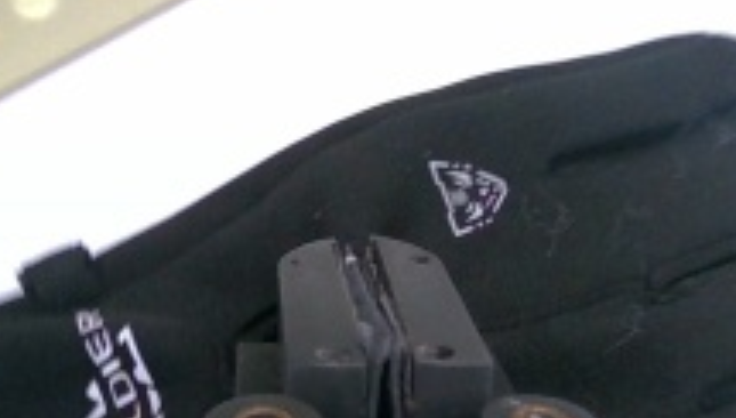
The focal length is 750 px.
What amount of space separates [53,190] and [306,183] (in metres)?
0.053

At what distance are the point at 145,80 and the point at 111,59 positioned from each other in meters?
0.010

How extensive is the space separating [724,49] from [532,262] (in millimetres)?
75

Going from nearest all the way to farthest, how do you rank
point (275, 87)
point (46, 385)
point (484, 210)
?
point (46, 385) < point (484, 210) < point (275, 87)

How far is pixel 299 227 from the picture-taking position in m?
0.136

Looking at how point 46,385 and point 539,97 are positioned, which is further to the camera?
point 539,97

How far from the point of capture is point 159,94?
0.524ft

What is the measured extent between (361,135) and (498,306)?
0.144 ft

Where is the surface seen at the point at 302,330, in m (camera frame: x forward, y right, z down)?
(0.083, -0.007, 0.014)

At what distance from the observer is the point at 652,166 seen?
0.154m

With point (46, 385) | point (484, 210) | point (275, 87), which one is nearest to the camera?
point (46, 385)

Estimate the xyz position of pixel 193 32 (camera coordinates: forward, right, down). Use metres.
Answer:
(0.169, -0.040, -0.040)

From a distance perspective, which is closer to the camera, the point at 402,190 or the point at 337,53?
the point at 402,190

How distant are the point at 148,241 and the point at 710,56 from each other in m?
0.126

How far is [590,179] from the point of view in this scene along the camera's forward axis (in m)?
0.151

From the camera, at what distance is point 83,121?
15.5 cm

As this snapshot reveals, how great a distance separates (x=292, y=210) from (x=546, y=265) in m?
0.046

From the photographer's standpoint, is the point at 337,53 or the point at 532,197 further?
the point at 337,53

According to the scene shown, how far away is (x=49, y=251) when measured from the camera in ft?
0.449

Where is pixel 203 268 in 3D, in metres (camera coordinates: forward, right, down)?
(0.129, -0.029, 0.011)

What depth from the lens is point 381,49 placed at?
0.558ft

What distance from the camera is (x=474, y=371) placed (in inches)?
3.10

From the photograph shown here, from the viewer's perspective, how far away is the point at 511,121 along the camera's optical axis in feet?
0.502
